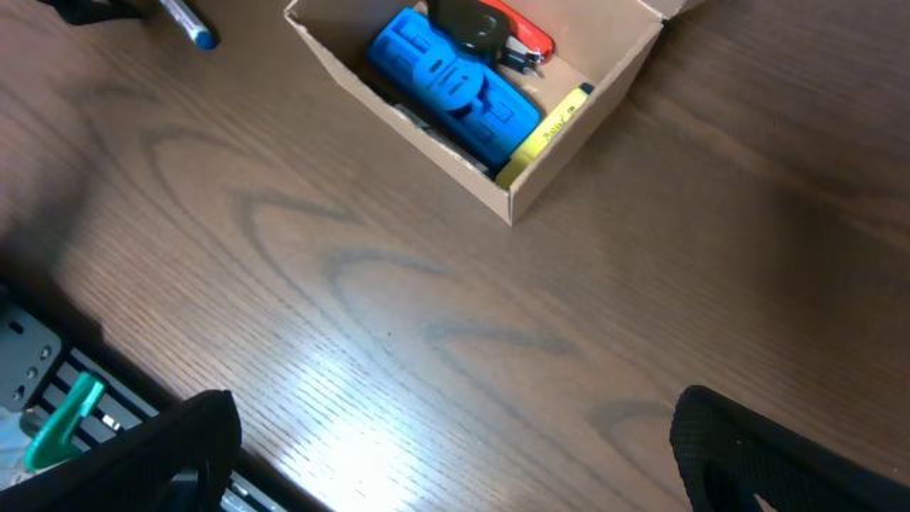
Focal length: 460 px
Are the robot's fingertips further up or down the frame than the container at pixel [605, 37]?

down

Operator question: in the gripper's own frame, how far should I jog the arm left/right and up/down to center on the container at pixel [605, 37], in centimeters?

right 10.4 centimeters, up 7.6 centimeters

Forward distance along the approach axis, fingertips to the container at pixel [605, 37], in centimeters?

27.7 centimeters

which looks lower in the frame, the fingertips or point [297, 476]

point [297, 476]

